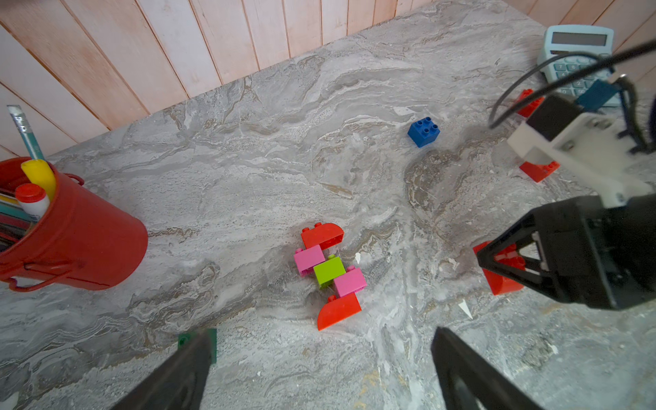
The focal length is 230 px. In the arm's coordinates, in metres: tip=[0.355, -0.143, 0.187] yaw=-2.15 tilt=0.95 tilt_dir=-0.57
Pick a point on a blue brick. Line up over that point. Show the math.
Blue brick: pixel (424, 132)
Spot straight below the gripper: (324, 339)
Offset right in the picture: about 0.151 m
Offset up in the picture: about 0.254 m
Picture right, in the arm's axes = (cos(yaw), sin(yaw)) = (cos(-2.15), sin(-2.15)) = (-0.547, -0.837)
Picture up, in the arm's axes = (-sin(yaw), cos(yaw)) = (0.837, -0.547)
Move = offset right * picture right + offset up * picture up = 0.151 * (-0.547, -0.837) + 0.254 * (0.837, -0.547) = (0.130, -0.265) m
Goal = tip + move = (0.355, -0.143) + (0.130, -0.265) = (0.485, -0.408) m
Distance to move = sqrt(0.130^2 + (-0.265)^2) = 0.295 m
Lined up before moving (within 0.02 m)? 0.295 >= 0.02, so no
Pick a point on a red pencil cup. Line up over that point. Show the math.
Red pencil cup: pixel (71, 230)
Spot straight below the gripper: (324, 339)
Offset right in the picture: about -0.229 m
Offset up in the picture: about 0.083 m
Picture right, in the arm's axes = (cos(yaw), sin(yaw)) = (cos(-2.15), sin(-2.15)) = (-0.547, -0.837)
Picture up, in the arm's axes = (-sin(yaw), cos(yaw)) = (0.837, -0.547)
Move = offset right * picture right + offset up * picture up = -0.229 * (-0.547, -0.837) + 0.083 * (0.837, -0.547) = (0.195, 0.146) m
Goal = tip + move = (0.355, -0.143) + (0.195, 0.146) = (0.550, 0.003) m
Distance to move = sqrt(0.195^2 + 0.146^2) = 0.244 m
Lined up before moving (within 0.02 m)? 0.244 >= 0.02, so no
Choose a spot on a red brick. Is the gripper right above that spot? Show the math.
Red brick: pixel (505, 281)
Spot straight below the gripper: (324, 339)
Offset right in the picture: about 0.167 m
Offset up in the picture: about 0.044 m
Picture right, in the arm's axes = (cos(yaw), sin(yaw)) = (cos(-2.15), sin(-2.15)) = (-0.547, -0.837)
Picture up, in the arm's axes = (-sin(yaw), cos(yaw)) = (0.837, -0.547)
Move = offset right * picture right + offset up * picture up = 0.167 * (-0.547, -0.837) + 0.044 * (0.837, -0.547) = (-0.055, -0.164) m
Goal = tip + move = (0.355, -0.143) + (-0.055, -0.164) = (0.300, -0.307) m
Distance to move = sqrt((-0.055)^2 + (-0.164)^2) = 0.173 m
Lined up (within 0.02 m)? 0.173 >= 0.02, so no
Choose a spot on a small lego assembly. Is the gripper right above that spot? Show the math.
Small lego assembly: pixel (328, 275)
Spot straight below the gripper: (324, 339)
Offset right in the picture: about 0.005 m
Offset up in the picture: about 0.057 m
Picture right, in the arm's axes = (cos(yaw), sin(yaw)) = (cos(-2.15), sin(-2.15)) = (-0.547, -0.837)
Picture up, in the arm's axes = (-sin(yaw), cos(yaw)) = (0.837, -0.547)
Move = offset right * picture right + offset up * picture up = 0.005 * (-0.547, -0.837) + 0.057 * (0.837, -0.547) = (0.045, -0.035) m
Goal = tip + move = (0.355, -0.143) + (0.045, -0.035) = (0.400, -0.178) m
Distance to move = sqrt(0.045^2 + (-0.035)^2) = 0.057 m
Lined up (within 0.02 m)? 0.057 >= 0.02, so no
